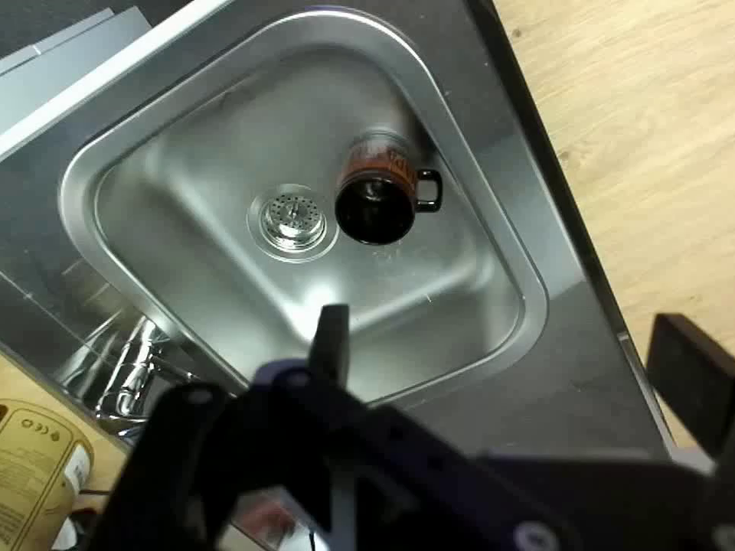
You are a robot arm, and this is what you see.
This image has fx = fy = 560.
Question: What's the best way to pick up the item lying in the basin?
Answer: Grip it gently by the handle.

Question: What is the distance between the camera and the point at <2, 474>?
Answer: The camera sees the point at <2, 474> at a depth of 64.9 cm.

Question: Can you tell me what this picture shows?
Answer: A robot gripper is held above a metal sink with a dark mug lying in it, next to a light wooden surface.

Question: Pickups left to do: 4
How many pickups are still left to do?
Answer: There are 4 pickups left to do.

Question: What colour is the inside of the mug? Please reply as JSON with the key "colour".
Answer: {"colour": "black"}

